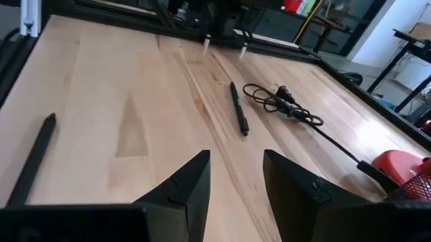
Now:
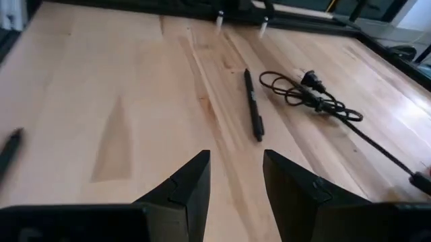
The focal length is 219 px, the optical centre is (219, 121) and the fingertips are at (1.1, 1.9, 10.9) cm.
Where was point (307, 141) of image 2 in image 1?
[282, 138]
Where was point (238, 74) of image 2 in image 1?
[224, 86]
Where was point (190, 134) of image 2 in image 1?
[190, 127]
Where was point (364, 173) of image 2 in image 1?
[325, 162]
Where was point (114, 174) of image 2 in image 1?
[133, 153]
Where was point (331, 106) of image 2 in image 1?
[299, 113]
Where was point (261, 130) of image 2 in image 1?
[246, 127]
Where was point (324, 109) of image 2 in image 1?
[294, 115]
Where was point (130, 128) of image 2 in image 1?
[142, 119]
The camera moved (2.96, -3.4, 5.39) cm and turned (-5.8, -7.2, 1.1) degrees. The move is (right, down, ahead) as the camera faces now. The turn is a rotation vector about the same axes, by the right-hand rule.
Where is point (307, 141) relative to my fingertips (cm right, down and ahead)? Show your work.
Same point in image 1: (282, 138)
Lens distortion: small
With the camera's turn undone = (282, 138) rotated by (5.8, 7.2, -1.1) degrees = (313, 115)
Shift in y = 115 - 141 = -26 px
Pixels from centre = 115 - 121 = -6 px
Depth = (focal length * move down - pixels from centre * move ahead) / shift = (219 * (-3.4) - (-6) * 5.39) / (-26) = (-744.6 - (-32.34)) / (-26) = -712.26 / (-26) = 27.4 cm
Right of the camera = (x - centre x) * depth / focal length = (307 - 219) * 27.4 / 219 = 11.0 cm
Down from the camera = (y - centre y) * depth / focal length = (141 - 121) * 27.4 / 219 = 2.5 cm
Offset = (right, down, depth) - fingertips = (11.0, 2.5, 27.4) - (1.1, 1.9, 10.9) = (9.9, 0.6, 16.5) cm
Is that point where the fingertips would close? no
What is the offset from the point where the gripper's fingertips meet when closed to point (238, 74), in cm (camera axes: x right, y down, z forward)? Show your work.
Same point in image 1: (224, 86)
Lens distortion: small, but the shift is too small to rely on once the turn is undone
Depth by eye ≈ 33.7 cm
Right of the camera ≈ 2.8 cm
Down from the camera ≈ -7.1 cm
Offset = (right, down, depth) - fingertips = (2.8, -7.1, 33.7) - (1.1, 1.9, 10.9) = (1.7, -9.0, 22.8) cm
Is that point where the fingertips would close? no
